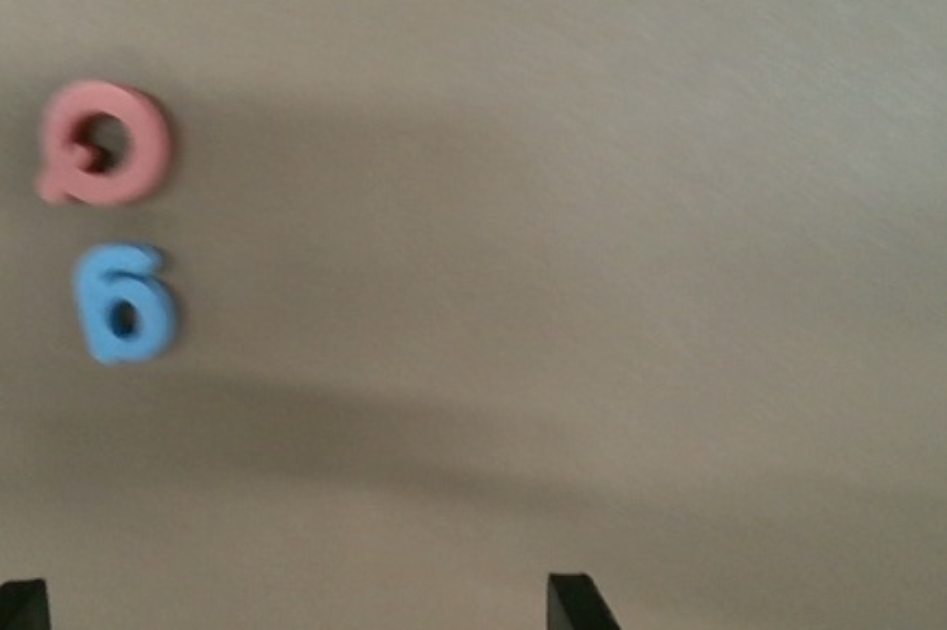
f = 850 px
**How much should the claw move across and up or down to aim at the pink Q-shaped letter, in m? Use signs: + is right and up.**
[-0.064, 0.081]

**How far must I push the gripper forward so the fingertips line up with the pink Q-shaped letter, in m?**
0.074

